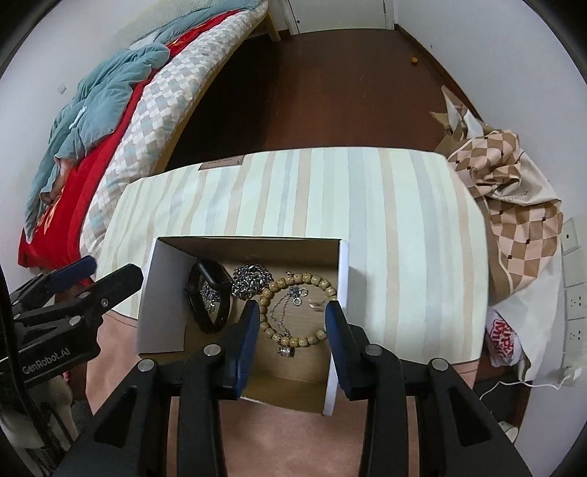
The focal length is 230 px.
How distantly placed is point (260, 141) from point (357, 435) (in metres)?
1.013

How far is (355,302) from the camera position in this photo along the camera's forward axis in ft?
0.655

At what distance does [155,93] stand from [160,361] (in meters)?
0.685

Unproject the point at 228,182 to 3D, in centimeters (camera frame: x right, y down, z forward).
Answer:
(-8.3, -8.7, 28.0)

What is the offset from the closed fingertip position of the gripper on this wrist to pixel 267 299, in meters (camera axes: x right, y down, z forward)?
(-0.025, 0.012, 0.086)

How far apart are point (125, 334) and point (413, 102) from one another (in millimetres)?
1286

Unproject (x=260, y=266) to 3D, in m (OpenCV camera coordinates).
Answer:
(-0.032, 0.017, 0.227)

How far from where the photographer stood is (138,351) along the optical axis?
6.38 inches

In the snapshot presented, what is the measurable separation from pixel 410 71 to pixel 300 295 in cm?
143.7

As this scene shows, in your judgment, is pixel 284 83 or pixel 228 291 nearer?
pixel 228 291

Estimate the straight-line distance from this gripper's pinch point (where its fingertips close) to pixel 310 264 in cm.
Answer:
8.2

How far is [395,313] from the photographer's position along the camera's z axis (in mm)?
186

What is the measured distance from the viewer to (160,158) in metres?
0.454

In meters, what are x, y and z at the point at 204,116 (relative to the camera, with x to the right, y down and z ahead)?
(-0.509, -0.777, 1.090)

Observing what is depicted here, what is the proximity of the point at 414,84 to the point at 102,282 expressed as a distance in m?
1.389

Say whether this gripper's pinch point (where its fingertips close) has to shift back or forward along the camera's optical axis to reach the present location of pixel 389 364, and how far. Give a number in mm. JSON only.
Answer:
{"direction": "back", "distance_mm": 63}

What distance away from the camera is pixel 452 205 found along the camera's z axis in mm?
194

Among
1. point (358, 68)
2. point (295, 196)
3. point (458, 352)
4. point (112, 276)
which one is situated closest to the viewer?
point (112, 276)

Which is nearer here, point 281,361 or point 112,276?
point 112,276

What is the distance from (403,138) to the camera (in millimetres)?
748

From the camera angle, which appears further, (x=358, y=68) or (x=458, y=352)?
(x=358, y=68)

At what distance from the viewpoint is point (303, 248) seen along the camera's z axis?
173 mm

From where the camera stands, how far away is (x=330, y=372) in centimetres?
12.4

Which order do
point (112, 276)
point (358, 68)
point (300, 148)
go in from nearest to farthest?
point (112, 276), point (300, 148), point (358, 68)

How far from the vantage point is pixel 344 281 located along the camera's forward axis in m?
0.139

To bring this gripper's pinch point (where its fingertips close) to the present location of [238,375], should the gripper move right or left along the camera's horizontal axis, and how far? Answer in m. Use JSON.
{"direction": "left", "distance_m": 0.020}

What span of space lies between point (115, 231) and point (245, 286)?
305 mm
